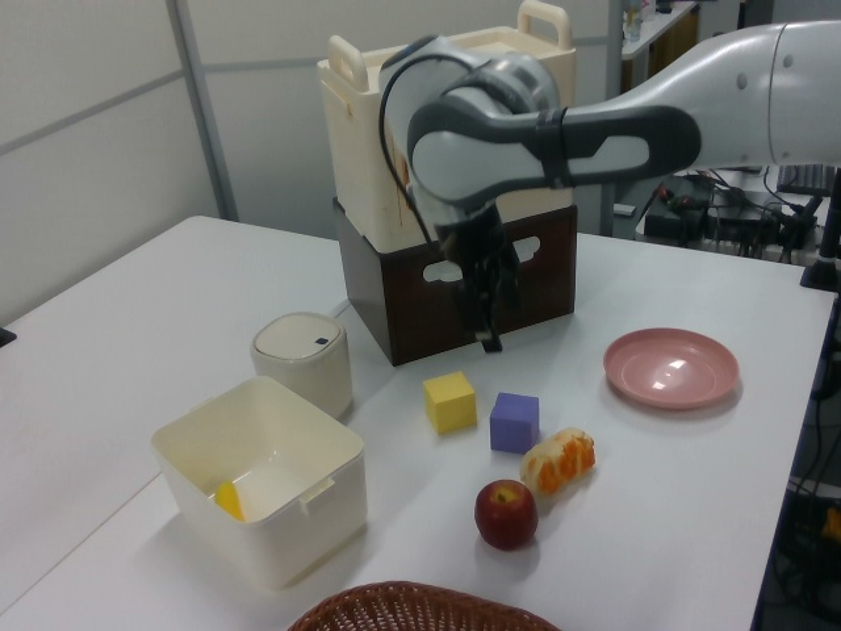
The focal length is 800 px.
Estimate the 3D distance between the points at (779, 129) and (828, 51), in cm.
6.1
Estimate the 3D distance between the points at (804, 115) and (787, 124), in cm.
1.3
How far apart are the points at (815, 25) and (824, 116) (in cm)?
7.6
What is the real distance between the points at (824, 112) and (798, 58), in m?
0.045
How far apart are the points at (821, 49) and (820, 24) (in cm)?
3.4
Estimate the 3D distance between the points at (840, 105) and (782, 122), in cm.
4.0
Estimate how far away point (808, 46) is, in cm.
59.2
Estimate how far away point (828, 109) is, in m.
0.585
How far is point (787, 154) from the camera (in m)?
0.624
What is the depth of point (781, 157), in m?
0.630
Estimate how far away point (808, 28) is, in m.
0.605
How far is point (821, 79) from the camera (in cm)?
58.2
